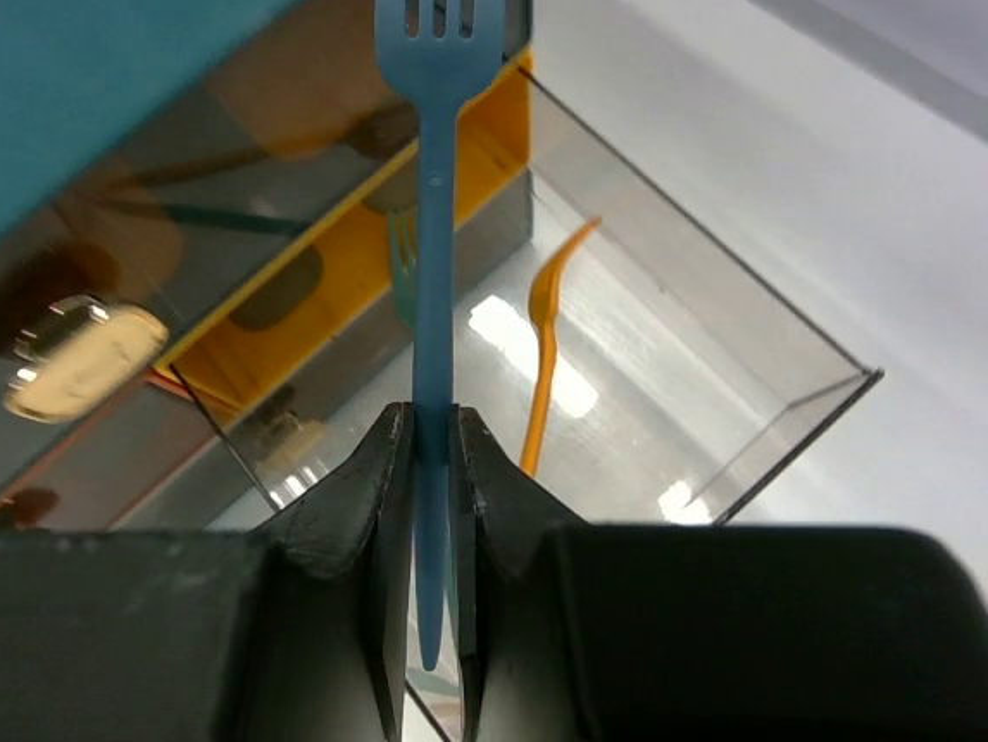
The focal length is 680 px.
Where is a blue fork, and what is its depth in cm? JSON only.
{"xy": [438, 69], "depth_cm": 12.1}
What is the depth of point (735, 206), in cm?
36.2
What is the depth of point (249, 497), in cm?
34.9
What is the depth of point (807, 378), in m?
0.33
